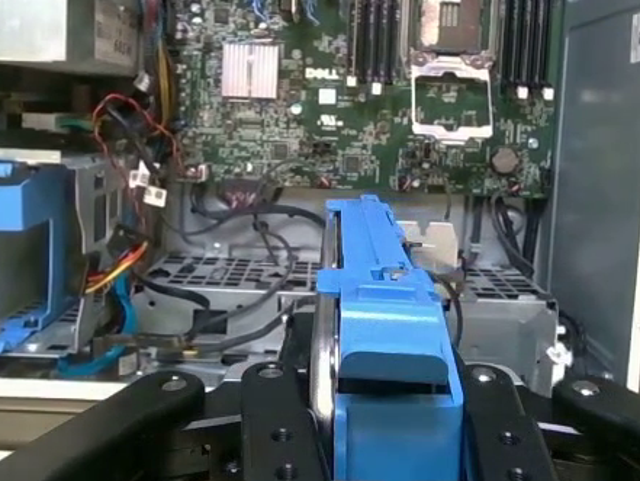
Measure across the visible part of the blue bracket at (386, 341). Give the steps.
Actual size ≈ 2.0 cm
Edge pixels: (340, 346), (448, 335)
Apparent size = sqrt((448 - 340)^2 + (346 - 335)^2) = 109 px
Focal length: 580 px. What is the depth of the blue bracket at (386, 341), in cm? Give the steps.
Depth = focal length * actual size / apparent size = 580 * 2.0 / 109 = 10.6 cm
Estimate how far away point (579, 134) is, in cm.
43.1
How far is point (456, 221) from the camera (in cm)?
49.0
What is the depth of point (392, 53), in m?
0.459
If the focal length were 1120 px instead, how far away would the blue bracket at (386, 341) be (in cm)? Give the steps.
Depth = focal length * actual size / apparent size = 1120 * 2.0 / 109 = 20.6 cm
